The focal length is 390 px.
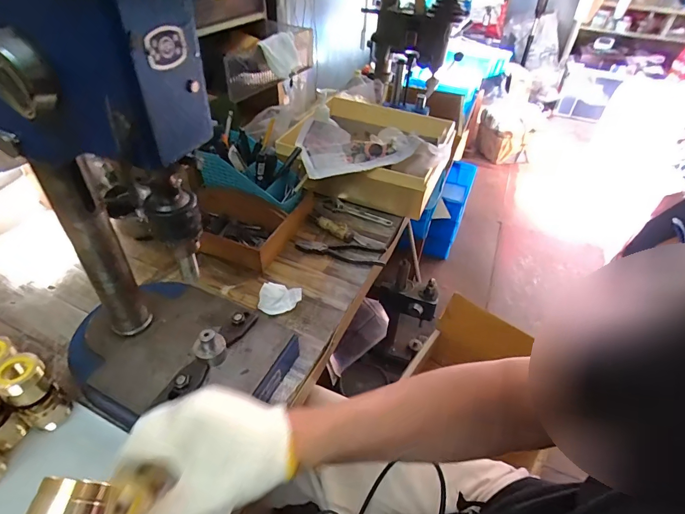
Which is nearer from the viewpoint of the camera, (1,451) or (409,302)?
(1,451)

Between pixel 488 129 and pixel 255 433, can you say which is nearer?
pixel 255 433

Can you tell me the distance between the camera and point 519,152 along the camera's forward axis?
2544 mm

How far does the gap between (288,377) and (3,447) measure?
305 millimetres

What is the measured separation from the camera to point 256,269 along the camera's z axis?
0.638 meters

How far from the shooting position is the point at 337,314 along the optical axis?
581 mm

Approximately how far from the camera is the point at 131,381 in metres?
0.430

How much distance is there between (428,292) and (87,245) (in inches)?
34.09

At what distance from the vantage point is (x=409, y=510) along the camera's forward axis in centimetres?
50.9

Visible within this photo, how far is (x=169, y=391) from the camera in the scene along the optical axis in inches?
15.88

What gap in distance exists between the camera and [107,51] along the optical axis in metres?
0.208

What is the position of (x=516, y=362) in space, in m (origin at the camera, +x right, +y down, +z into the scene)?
(0.183, 0.111, 0.405)

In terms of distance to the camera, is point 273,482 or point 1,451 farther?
point 1,451

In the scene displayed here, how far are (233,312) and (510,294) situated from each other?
1445 millimetres

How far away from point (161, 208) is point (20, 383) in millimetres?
249

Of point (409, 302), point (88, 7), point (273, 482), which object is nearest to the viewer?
point (88, 7)

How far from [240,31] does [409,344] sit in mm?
1003

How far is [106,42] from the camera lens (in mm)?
204

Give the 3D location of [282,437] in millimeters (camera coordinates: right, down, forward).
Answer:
(-51, 151, 322)

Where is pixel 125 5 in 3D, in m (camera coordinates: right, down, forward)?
(-0.112, -0.130, 0.199)

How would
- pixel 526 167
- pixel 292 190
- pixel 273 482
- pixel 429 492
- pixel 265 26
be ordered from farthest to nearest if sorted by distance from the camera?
pixel 526 167
pixel 265 26
pixel 292 190
pixel 429 492
pixel 273 482

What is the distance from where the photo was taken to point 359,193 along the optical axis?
762 mm

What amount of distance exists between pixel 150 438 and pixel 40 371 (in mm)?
184
